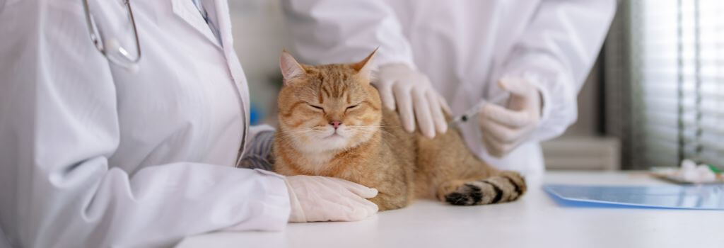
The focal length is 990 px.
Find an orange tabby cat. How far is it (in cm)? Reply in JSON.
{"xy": [375, 143], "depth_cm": 118.5}
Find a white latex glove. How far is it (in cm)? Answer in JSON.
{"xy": [329, 199], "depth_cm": 111.1}
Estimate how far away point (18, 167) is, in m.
0.995
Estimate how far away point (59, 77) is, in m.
1.001
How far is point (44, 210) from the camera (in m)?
0.995
